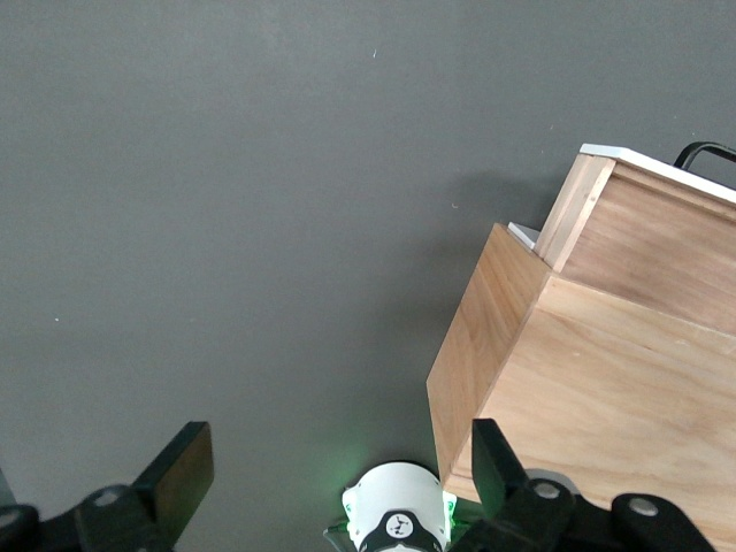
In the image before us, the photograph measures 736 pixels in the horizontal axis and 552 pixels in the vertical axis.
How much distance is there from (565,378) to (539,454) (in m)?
0.090

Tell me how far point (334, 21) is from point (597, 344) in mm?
443

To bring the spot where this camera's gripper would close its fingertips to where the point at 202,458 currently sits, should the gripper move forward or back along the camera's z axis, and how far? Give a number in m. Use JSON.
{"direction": "back", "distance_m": 0.020}

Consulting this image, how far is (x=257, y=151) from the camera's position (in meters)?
0.556

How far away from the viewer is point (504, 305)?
457mm

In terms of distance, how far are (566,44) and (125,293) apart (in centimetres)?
65.2

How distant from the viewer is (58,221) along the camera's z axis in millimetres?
595

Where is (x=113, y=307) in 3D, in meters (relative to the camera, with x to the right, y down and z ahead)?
(-0.372, 0.039, 0.637)

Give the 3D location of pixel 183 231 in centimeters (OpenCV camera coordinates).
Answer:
(-25.2, -6.6, 59.5)

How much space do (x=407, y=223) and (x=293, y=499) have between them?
50.8 centimetres

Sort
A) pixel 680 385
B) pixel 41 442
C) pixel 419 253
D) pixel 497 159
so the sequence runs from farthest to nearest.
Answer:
pixel 41 442
pixel 419 253
pixel 497 159
pixel 680 385

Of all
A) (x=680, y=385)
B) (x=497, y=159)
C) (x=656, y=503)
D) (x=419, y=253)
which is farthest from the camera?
(x=419, y=253)

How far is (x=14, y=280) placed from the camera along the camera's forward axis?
24.67 inches

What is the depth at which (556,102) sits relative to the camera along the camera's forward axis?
1.730ft

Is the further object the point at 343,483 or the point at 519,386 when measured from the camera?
the point at 343,483

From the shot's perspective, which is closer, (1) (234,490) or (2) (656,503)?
(2) (656,503)

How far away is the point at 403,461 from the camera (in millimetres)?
714

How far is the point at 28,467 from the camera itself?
744 millimetres

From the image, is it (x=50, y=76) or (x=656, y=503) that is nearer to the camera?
(x=656, y=503)

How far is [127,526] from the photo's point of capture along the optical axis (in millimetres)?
93

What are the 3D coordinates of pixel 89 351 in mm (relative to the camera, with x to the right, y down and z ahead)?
(-424, 106, 663)

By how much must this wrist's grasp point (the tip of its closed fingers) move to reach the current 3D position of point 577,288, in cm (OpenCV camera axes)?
(18.8, -5.6, 21.9)

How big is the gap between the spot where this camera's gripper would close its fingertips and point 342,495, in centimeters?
65.1

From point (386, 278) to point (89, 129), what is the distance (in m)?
0.422

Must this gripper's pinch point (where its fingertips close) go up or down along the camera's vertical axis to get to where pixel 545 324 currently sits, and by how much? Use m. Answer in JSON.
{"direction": "up", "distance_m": 0.023}

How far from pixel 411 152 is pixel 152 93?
32.2cm

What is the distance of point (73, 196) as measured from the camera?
58.2 cm
